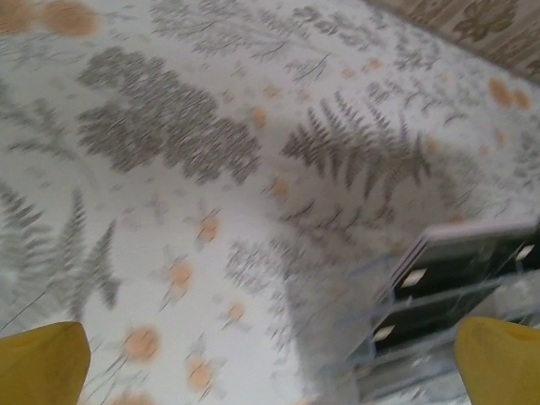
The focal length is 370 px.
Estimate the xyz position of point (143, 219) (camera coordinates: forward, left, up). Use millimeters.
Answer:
(224, 77, -10)

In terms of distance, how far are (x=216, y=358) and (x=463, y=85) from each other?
389mm

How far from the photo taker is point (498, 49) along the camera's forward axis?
0.483m

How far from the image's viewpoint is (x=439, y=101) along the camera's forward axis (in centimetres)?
38.8

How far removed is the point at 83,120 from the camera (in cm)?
22.5

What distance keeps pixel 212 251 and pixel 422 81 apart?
29.2 centimetres

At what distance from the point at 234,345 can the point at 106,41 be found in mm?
217

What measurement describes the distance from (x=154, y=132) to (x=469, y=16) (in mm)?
408

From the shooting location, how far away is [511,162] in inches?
16.27

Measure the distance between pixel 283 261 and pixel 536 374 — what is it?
0.632ft

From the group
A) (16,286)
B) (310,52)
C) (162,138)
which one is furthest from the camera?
(310,52)

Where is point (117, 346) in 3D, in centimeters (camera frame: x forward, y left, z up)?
(19.9, 8.3, -7.8)

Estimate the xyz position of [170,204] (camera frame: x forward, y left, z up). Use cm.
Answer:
(23.4, 6.3, -0.1)

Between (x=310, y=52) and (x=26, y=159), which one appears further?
(x=310, y=52)

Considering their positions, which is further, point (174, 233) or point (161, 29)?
point (161, 29)

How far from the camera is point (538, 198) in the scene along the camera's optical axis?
41.4cm

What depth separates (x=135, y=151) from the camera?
0.768 ft

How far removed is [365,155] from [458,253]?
153mm

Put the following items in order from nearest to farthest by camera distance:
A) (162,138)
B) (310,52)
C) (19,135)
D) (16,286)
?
1. (16,286)
2. (19,135)
3. (162,138)
4. (310,52)

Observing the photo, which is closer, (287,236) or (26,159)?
(26,159)

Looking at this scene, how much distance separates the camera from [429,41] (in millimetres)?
412

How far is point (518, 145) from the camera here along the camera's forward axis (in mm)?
430

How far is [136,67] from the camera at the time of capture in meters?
0.251
